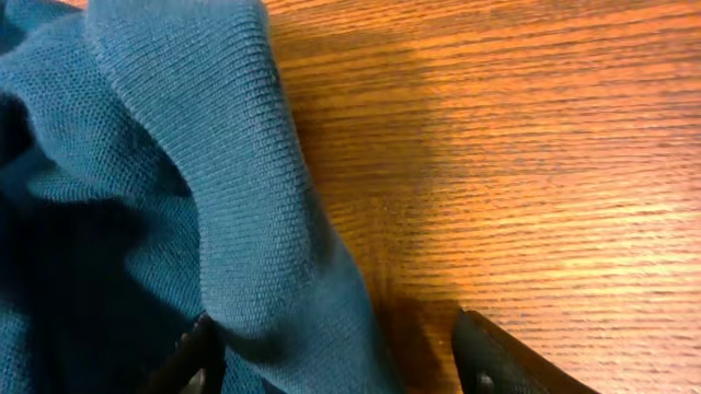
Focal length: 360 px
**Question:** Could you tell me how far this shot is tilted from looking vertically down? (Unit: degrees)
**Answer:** 12°.

